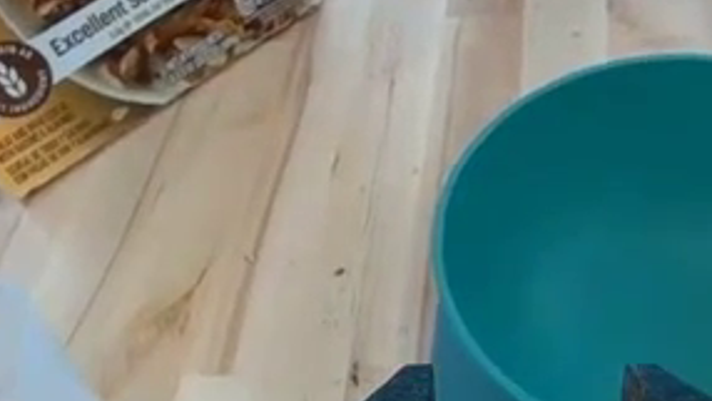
Which is at less depth: the point at (290, 347) or the point at (409, 33)?
the point at (290, 347)
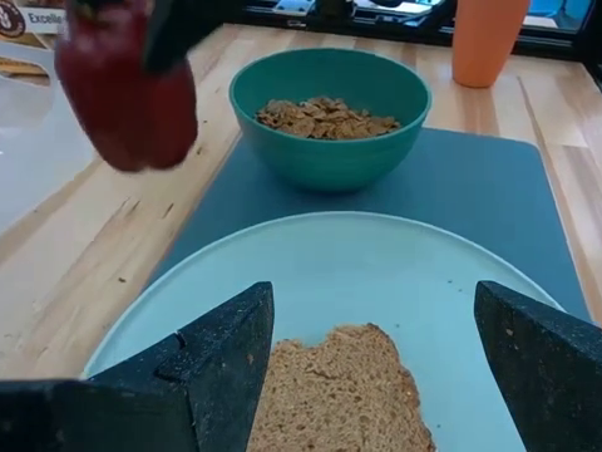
Which is at less depth: the point at (554, 182) or the point at (325, 325)?
the point at (325, 325)
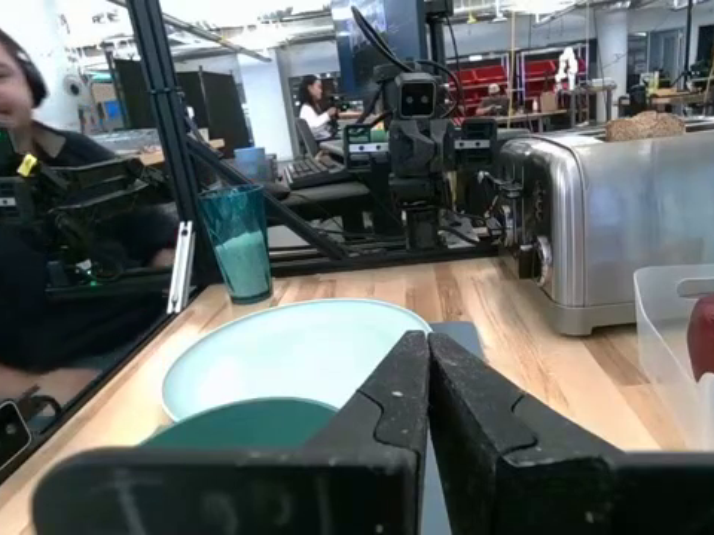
Which is at less depth: the point at (682, 170) or the point at (460, 265)?
the point at (682, 170)
